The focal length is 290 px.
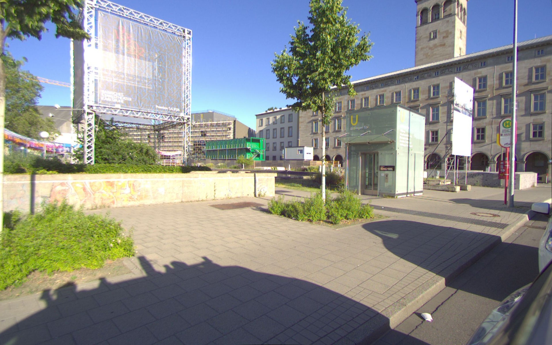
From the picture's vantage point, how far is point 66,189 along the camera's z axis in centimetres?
736

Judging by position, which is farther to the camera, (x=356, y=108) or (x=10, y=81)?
(x=356, y=108)

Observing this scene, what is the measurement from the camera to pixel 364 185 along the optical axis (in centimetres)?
1487

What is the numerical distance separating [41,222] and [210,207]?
172 inches

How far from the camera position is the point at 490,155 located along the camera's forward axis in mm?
54443

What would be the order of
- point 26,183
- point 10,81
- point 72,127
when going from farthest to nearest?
point 72,127 → point 26,183 → point 10,81

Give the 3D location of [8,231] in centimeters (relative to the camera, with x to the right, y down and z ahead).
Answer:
(-419, 94, 454)

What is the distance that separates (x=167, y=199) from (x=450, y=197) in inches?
505

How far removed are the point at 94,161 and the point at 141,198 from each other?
27.7ft

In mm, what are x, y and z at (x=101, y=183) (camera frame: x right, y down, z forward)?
(-4716, 392, 7903)

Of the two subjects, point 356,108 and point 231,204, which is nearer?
point 231,204

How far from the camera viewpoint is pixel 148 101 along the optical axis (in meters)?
15.0

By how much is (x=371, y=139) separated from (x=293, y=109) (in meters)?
6.92

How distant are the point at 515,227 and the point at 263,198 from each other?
7424 millimetres

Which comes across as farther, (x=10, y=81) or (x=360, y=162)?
(x=360, y=162)

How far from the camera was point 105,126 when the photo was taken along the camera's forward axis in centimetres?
1602

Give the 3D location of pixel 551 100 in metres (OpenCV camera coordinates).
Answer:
(40.59, -9.66, 41.43)

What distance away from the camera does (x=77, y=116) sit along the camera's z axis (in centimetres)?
1689

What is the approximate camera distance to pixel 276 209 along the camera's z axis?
7.96m

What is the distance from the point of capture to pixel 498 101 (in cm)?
4602

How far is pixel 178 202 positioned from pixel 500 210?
1064 cm

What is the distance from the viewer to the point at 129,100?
568 inches

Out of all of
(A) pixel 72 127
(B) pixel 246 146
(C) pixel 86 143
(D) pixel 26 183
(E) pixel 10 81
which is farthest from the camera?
(B) pixel 246 146
